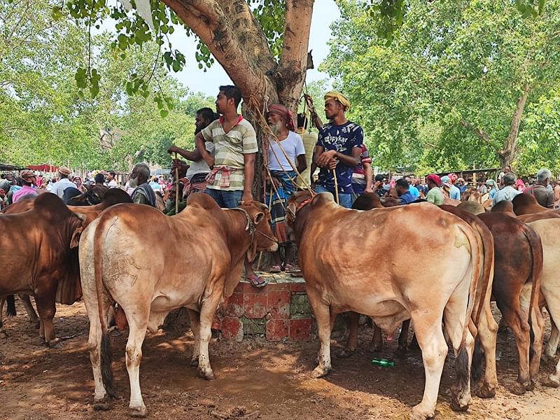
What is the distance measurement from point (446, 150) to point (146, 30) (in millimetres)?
15740

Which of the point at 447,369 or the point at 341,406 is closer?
the point at 341,406

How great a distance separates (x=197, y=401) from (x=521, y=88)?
1778 centimetres

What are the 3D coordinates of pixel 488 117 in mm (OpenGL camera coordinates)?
(7604, 3361, -19203)

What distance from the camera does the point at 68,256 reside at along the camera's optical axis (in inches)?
233

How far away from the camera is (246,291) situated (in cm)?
592

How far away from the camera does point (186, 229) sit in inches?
194

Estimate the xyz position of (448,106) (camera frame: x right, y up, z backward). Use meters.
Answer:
(6.04, 3.70, -18.86)

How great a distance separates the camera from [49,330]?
5988 mm

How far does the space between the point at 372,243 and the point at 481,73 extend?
15928 mm

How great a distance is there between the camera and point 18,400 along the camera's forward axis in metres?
4.55

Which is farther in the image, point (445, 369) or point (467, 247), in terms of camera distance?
point (445, 369)

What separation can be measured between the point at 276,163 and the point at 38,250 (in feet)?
9.38

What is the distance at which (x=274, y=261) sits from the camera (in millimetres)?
6836

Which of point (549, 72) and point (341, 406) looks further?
point (549, 72)

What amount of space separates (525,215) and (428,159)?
18130mm

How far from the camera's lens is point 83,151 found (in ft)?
114

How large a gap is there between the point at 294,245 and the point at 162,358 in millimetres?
2196

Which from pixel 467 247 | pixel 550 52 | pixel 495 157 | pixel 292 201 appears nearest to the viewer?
pixel 467 247

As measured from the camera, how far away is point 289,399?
466cm

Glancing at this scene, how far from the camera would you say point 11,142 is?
22.8 metres

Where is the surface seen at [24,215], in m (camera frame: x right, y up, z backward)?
(-2.80, -0.06, -5.78)

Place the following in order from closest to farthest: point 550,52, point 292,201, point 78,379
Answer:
point 78,379
point 292,201
point 550,52
